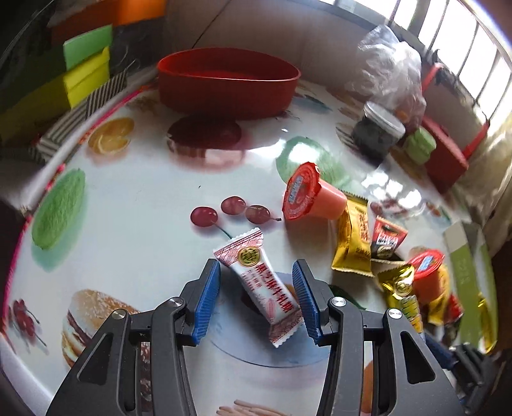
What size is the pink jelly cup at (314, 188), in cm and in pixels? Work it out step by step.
Physical span: about 3.8 cm
Edge pixels: (314, 163), (314, 216)
Apparent span = 216 - 163 = 53 px
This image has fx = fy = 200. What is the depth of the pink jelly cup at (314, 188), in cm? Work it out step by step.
Depth = focal length * physical span / apparent span = 200 * 3.8 / 53 = 14.3 cm
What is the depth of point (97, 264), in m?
0.108
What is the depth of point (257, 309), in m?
0.118
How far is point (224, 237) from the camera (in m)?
0.140
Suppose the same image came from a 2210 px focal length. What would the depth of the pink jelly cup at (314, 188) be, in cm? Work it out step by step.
Depth = focal length * physical span / apparent span = 2210 * 3.8 / 53 = 158.5 cm
